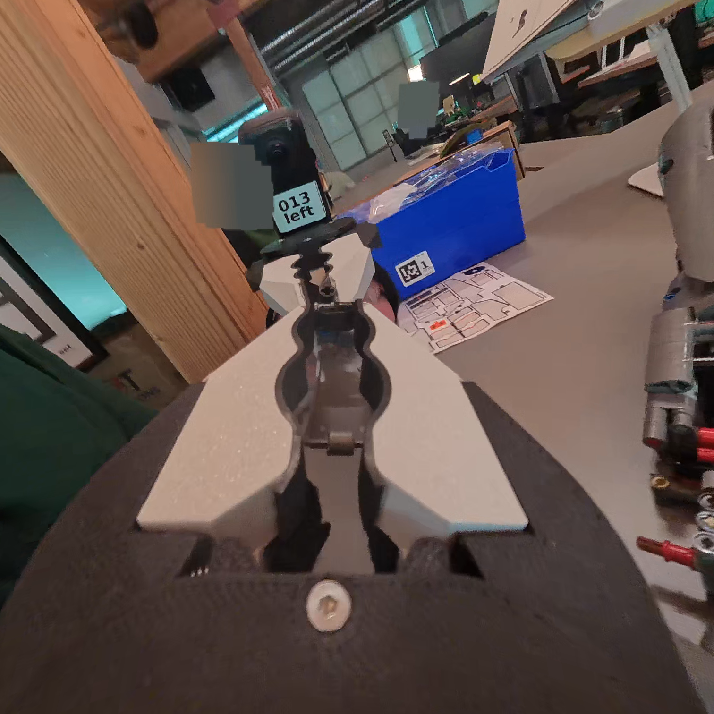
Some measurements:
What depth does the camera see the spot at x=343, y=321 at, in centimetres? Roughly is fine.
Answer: 15 centimetres
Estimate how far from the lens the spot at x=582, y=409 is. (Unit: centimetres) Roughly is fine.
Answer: 23 centimetres
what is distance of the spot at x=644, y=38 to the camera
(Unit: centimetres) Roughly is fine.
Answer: 239 centimetres
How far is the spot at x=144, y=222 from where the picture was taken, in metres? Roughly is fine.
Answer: 0.58 metres
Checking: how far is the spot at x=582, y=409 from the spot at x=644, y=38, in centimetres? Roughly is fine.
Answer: 336 centimetres
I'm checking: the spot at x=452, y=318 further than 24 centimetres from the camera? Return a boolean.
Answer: true
